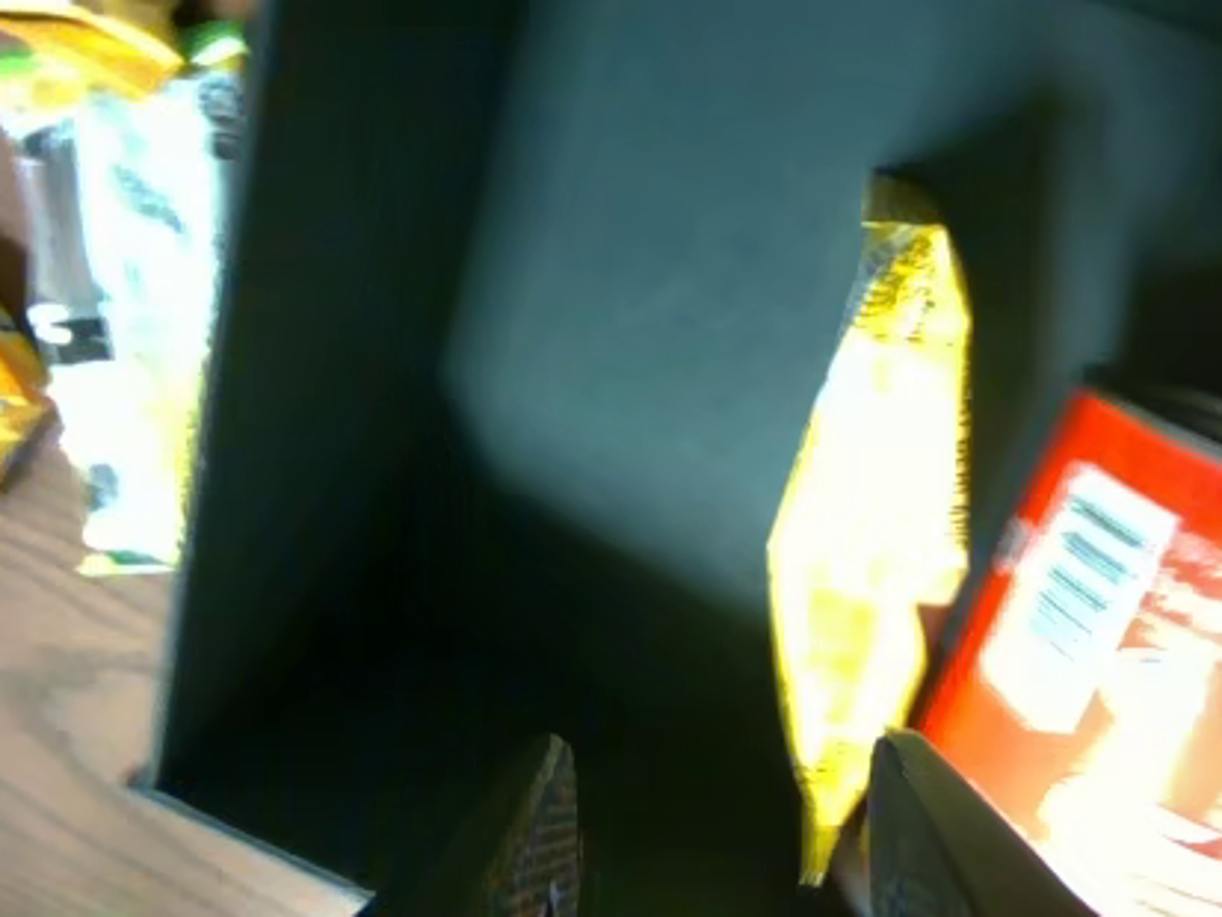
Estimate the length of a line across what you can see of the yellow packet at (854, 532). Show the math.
Actual size ≈ 3.3 cm
Opposite edges: (778, 511), (966, 565)
Apparent size = √((966 − 778)² + (565 − 511)²) = 196 px
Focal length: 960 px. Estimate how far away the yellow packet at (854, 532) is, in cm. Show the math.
Distance = focal length × actual size / apparent size = 960 × 3.3 / 196 = 16.2 cm
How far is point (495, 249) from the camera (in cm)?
20.8
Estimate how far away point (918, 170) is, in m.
0.183
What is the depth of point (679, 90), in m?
0.190
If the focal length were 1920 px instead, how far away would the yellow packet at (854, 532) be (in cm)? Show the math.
Distance = focal length × actual size / apparent size = 1920 × 3.3 / 196 = 32.3 cm
